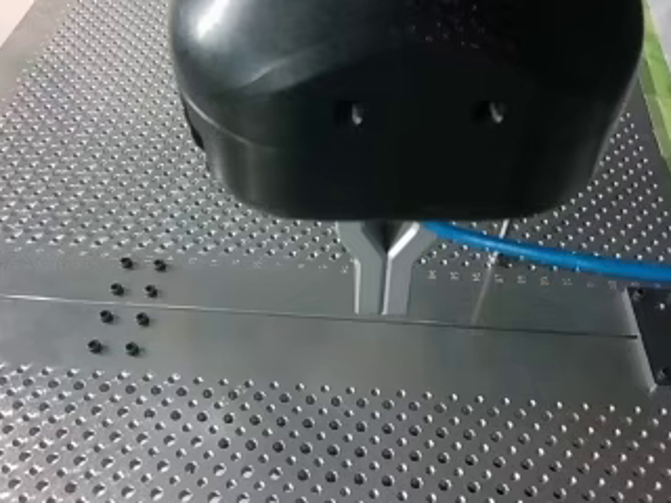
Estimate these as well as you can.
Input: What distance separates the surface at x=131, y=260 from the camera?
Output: Approximately 577 mm.
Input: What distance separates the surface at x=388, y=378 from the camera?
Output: Approximately 503 mm.
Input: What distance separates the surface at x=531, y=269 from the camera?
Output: Approximately 582 mm.
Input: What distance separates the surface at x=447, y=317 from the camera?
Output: Approximately 544 mm.
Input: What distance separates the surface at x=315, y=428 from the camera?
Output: Approximately 473 mm.
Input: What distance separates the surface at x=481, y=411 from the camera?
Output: Approximately 485 mm.
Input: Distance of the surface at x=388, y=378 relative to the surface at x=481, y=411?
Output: Approximately 75 mm.
